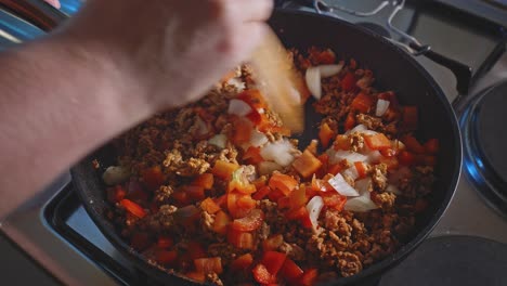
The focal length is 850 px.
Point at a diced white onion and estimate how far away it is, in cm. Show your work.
Position in the image: (346, 156)
Endpoints: (329, 156), (366, 157)
Apparent size = sqrt((366 - 329)^2 + (157 - 156)^2) = 37 px
Actual size ≈ 2.7 cm
Depth = focal length * actual size / apparent size = 850 * 2.7 / 37 = 62.0 cm
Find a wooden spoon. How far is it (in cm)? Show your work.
Position in the image: (280, 81)
Endpoints: (264, 39), (298, 132)
Apparent size = sqrt((298 - 264)^2 + (132 - 39)^2) = 99 px
Actual size ≈ 7.6 cm
Depth = focal length * actual size / apparent size = 850 * 7.6 / 99 = 65.3 cm
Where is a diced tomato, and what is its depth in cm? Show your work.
Position in the image: (249, 221)
Endpoints: (233, 228), (263, 215)
Apparent size = sqrt((263 - 233)^2 + (228 - 215)^2) = 33 px
Actual size ≈ 2.3 cm
Depth = focal length * actual size / apparent size = 850 * 2.3 / 33 = 59.2 cm
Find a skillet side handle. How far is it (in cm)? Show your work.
Position in the image: (453, 67)
Endpoints: (410, 43), (470, 83)
Apparent size = sqrt((470 - 410)^2 + (83 - 43)^2) = 72 px
Actual size ≈ 5.7 cm
Depth = focal length * actual size / apparent size = 850 * 5.7 / 72 = 67.3 cm
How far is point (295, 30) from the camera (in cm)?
70.5
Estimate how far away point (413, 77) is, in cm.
65.3
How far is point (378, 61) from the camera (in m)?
0.679
